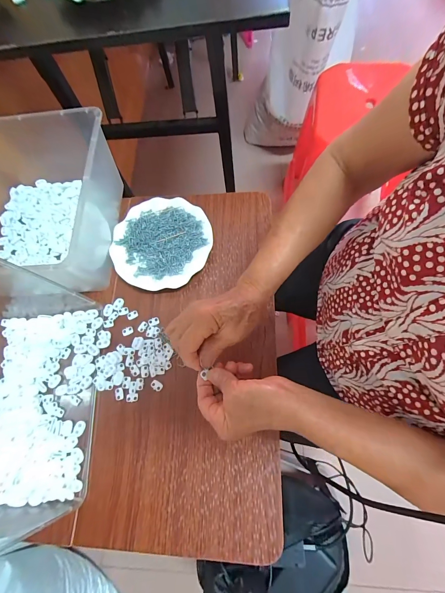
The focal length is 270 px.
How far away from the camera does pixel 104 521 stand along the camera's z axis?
38.7cm

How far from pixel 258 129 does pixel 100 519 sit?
139.6 cm

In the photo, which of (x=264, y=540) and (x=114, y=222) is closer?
(x=264, y=540)

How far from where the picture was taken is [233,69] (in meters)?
1.426

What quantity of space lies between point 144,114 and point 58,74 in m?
1.181

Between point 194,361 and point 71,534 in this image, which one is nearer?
point 194,361

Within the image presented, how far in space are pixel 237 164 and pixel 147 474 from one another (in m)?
1.222

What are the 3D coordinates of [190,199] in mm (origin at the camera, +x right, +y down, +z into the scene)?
(-64, -198, 555)

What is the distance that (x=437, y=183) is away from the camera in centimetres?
20.4

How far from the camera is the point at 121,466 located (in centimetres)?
40.9

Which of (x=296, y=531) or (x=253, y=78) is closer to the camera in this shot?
(x=296, y=531)

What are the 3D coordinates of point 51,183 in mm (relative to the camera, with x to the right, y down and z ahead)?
(-368, -244, 589)

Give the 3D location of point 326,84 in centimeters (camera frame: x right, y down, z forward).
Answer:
(27.6, -56.3, 72.5)

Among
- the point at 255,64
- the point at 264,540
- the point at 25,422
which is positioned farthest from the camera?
the point at 255,64

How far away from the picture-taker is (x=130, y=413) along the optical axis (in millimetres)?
429

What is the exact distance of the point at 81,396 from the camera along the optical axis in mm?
435

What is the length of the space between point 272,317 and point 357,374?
5.83 inches

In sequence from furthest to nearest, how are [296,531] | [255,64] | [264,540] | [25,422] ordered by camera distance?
[255,64] → [296,531] → [25,422] → [264,540]

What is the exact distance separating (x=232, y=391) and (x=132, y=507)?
27.7 centimetres

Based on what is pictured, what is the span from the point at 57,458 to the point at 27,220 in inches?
18.09

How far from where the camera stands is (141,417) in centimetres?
42.6

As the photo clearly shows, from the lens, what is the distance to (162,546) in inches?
14.56

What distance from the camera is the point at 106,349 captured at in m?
0.458
